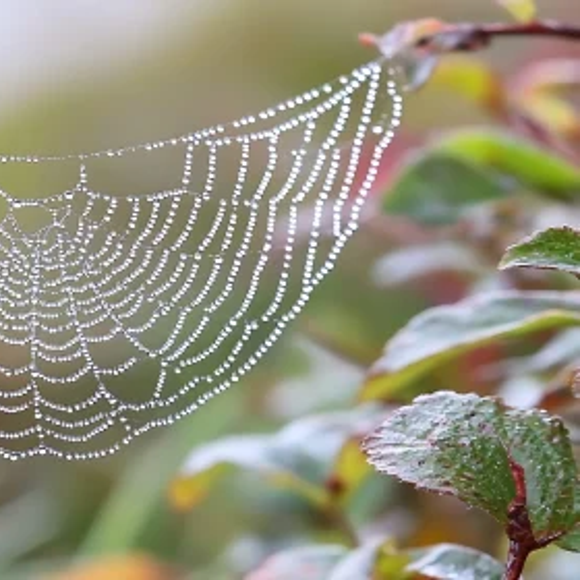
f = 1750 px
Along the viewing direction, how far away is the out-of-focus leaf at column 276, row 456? 265 millimetres
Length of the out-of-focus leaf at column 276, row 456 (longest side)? 32 millimetres
